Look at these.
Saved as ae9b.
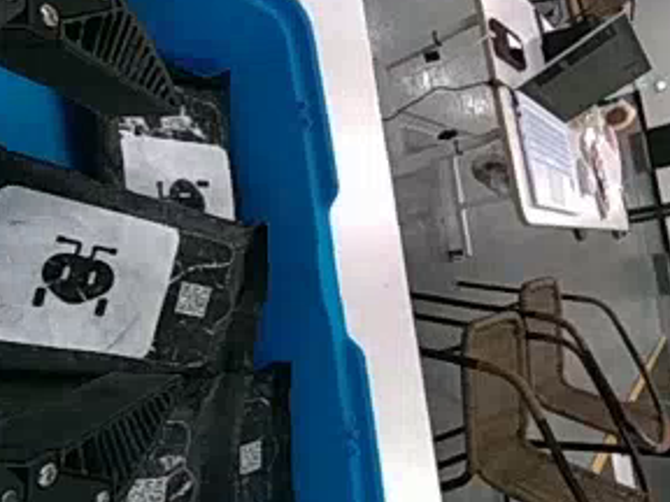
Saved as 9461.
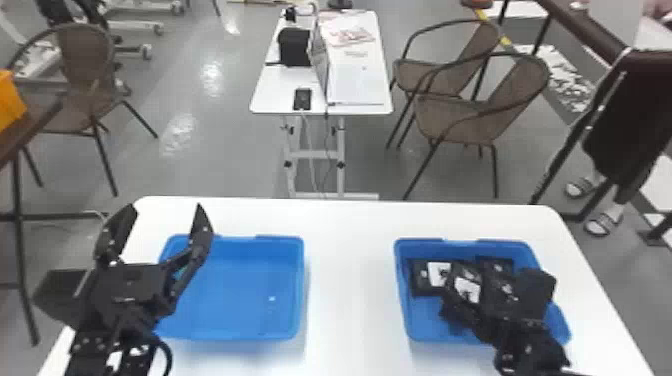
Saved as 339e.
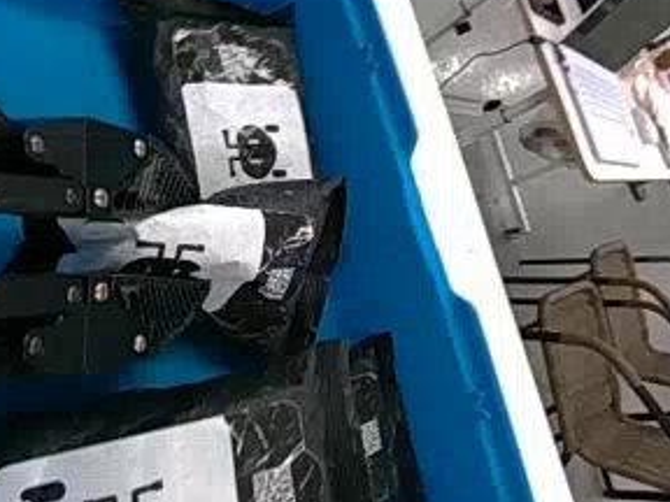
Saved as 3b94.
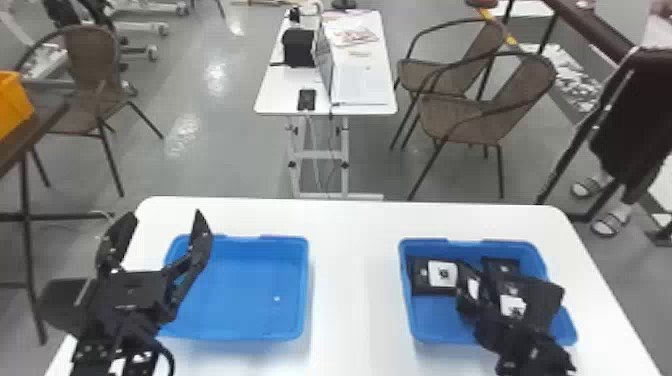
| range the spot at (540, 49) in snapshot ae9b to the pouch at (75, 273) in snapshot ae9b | 132.8 cm. |
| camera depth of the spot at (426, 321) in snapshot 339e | 24.7 cm. |
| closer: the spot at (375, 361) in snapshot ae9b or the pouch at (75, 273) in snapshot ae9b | The pouch at (75, 273) in snapshot ae9b. |
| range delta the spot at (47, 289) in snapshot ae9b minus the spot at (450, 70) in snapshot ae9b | -225.5 cm. |
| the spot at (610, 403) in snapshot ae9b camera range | 139.3 cm. |
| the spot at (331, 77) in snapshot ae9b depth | 43.1 cm. |
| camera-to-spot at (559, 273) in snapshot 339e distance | 234.0 cm. |
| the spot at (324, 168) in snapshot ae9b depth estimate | 28.1 cm. |
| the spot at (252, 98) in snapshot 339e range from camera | 23.8 cm. |
